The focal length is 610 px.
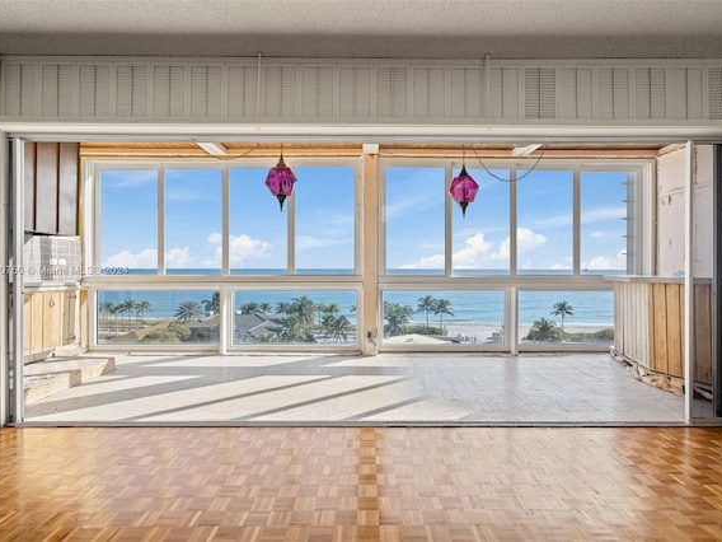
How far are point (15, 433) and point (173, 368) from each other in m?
2.73

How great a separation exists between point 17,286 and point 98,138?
1296mm

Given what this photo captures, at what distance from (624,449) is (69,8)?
4.51 m

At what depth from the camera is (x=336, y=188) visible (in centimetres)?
860

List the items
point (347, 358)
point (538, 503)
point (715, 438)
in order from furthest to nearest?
1. point (347, 358)
2. point (715, 438)
3. point (538, 503)

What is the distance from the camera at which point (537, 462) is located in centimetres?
369

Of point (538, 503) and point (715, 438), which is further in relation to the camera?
point (715, 438)

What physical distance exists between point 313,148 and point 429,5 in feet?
14.7

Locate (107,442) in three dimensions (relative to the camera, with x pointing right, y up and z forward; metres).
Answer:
(-1.73, -1.17, 4.19)

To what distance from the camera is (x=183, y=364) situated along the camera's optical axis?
7437 mm

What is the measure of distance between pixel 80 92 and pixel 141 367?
369 centimetres

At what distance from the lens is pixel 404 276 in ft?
27.3

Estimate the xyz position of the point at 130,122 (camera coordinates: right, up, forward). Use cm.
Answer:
(-169, 109, 450)

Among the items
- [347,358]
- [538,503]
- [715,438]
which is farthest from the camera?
[347,358]

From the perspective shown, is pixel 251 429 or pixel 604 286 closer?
pixel 251 429

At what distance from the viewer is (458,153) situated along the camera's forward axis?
825 cm

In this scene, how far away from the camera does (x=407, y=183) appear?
28.3ft

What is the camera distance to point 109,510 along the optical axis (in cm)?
299

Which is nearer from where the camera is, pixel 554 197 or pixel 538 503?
pixel 538 503

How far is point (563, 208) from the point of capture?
882cm

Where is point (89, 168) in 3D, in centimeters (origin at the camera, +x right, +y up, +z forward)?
(-376, 142, 853)

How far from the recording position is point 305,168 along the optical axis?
28.1 ft

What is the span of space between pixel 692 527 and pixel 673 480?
0.67 m
